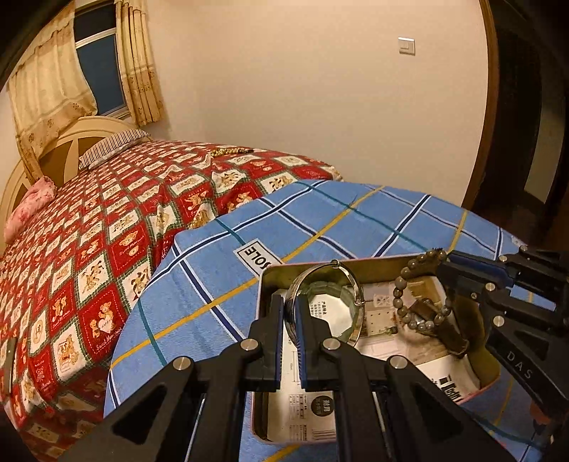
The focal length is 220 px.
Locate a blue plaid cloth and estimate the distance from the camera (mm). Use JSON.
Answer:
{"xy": [320, 216], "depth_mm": 310}

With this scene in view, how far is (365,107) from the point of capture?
1.002m

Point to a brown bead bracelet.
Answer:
(400,295)

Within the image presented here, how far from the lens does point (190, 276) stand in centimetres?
23.7

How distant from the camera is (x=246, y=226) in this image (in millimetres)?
296

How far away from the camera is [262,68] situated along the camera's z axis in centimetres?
119.4

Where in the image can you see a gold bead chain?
[231, 151]

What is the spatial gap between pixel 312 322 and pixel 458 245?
0.907 feet

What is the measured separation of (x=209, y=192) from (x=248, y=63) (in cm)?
154.4

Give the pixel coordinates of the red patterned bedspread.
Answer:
(89, 231)

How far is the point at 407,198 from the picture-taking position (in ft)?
1.068

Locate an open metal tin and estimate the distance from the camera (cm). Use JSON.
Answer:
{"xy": [285, 273], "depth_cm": 20.8}

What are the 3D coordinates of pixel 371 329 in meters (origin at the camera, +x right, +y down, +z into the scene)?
(0.082, 0.082, 0.188)

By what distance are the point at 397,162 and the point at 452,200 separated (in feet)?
1.314

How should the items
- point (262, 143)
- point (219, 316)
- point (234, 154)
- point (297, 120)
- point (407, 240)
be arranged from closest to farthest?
point (219, 316) < point (407, 240) < point (234, 154) < point (297, 120) < point (262, 143)

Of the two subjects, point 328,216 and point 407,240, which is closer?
point 407,240

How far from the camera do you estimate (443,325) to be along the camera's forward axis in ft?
0.530

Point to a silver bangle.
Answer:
[350,284]

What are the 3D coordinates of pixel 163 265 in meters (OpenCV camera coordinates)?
(-0.164, 0.027, 0.258)

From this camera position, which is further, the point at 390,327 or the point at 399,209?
the point at 399,209

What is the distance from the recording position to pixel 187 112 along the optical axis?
1827mm

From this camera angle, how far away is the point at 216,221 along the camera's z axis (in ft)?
1.014

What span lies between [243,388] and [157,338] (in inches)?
6.98
